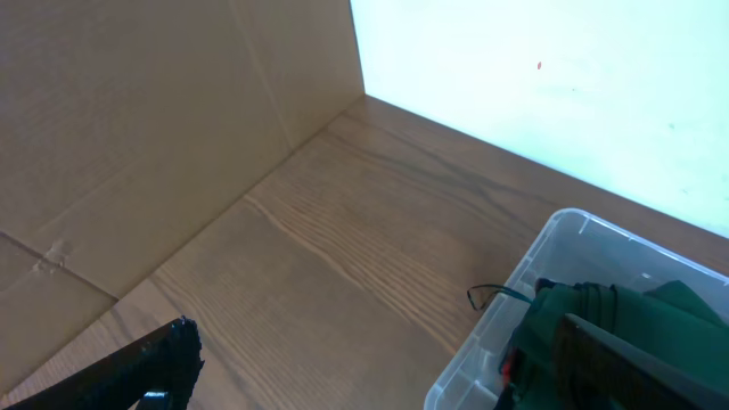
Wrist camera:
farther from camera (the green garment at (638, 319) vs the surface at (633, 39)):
The surface at (633, 39)
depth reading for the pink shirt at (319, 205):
Not visible
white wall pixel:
(547, 80)
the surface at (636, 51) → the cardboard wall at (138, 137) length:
631 mm
